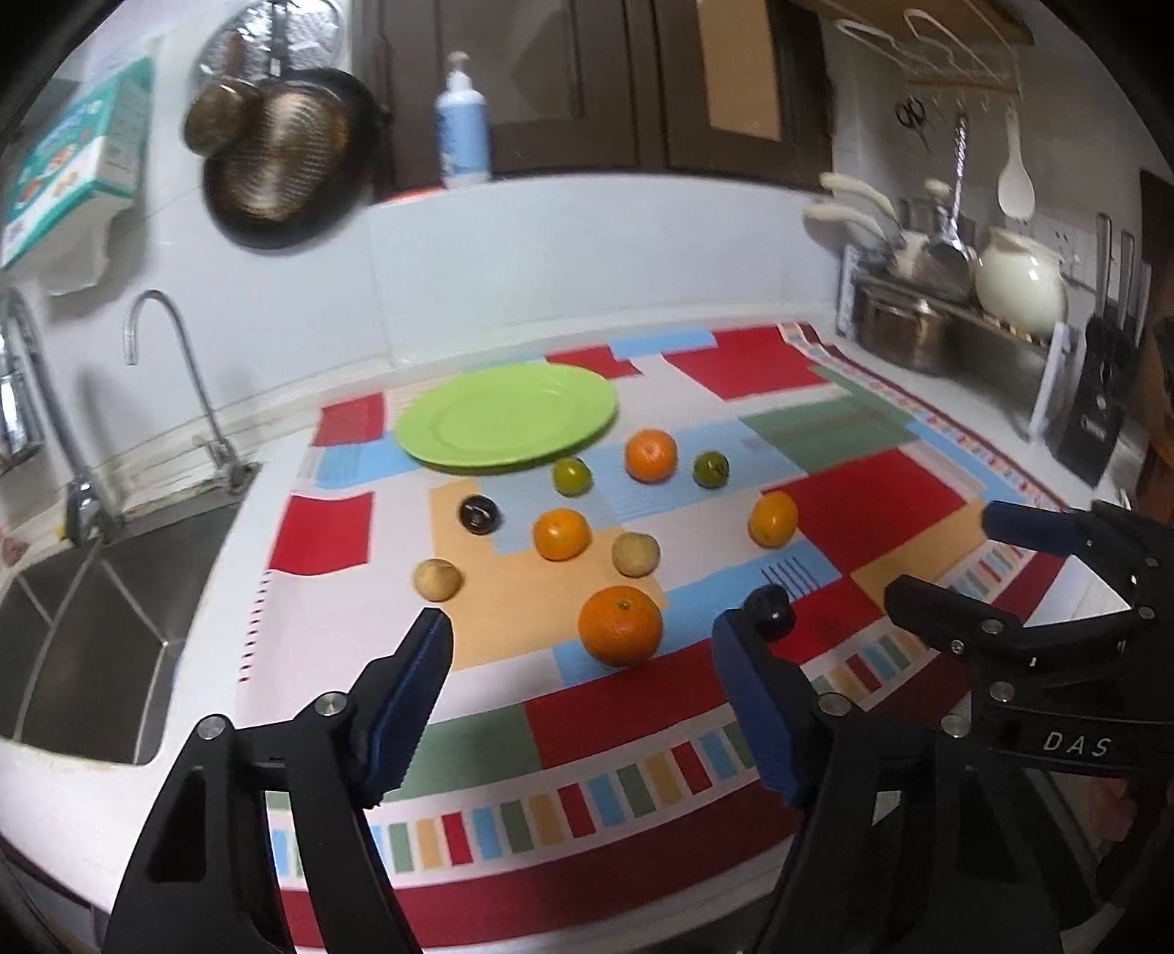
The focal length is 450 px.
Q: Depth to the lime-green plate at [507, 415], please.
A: 44.2 cm
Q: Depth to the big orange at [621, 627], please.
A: 20.2 cm
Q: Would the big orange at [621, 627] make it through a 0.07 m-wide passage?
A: yes
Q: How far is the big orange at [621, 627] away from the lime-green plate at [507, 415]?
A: 29.4 cm
